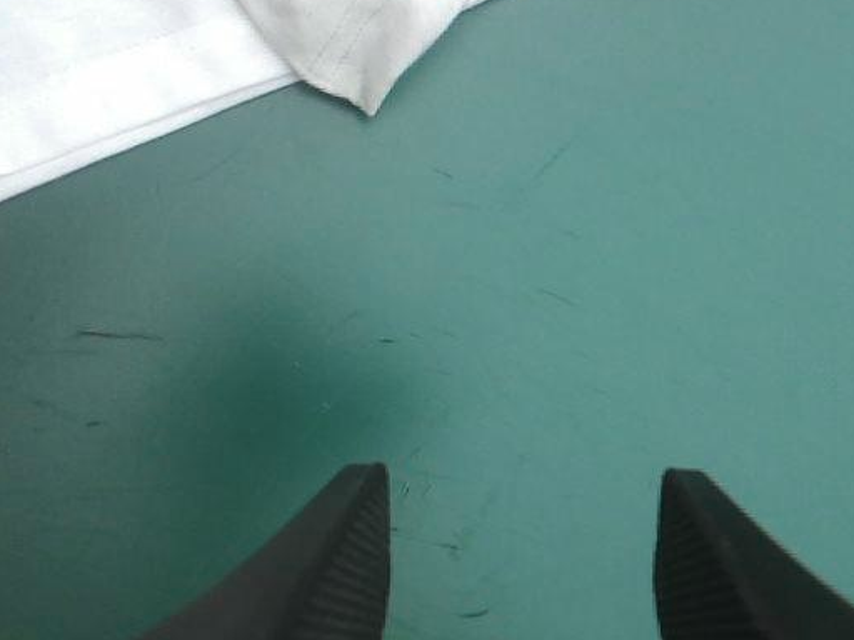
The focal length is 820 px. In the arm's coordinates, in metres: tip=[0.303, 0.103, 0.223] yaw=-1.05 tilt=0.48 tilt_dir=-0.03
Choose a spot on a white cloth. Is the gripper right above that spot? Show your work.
White cloth: at (114, 47)
Going straight down, the gripper lands at: (398, 428)
Gap right in the image ~ -0.083 m
Gap up in the image ~ 0.109 m
Image right, in the arm's axes = (cos(yaw), sin(yaw)) = (cos(-1.05), sin(-1.05)) = (0.498, -0.867)
Image up, in the arm's axes = (-sin(yaw), cos(yaw)) = (0.867, 0.498)
Move = gap right * image right + gap up * image up = -0.083 * (0.498, -0.867) + 0.109 * (0.867, 0.498) = (0.053, 0.126) m
New position = tip + move = (0.303, 0.103) + (0.053, 0.126) = (0.356, 0.229) m
Length of the move = sqrt(0.053**2 + 0.126**2) = 0.137 m
Lined up (within 0.02 m)? 0.137 >= 0.02, so no
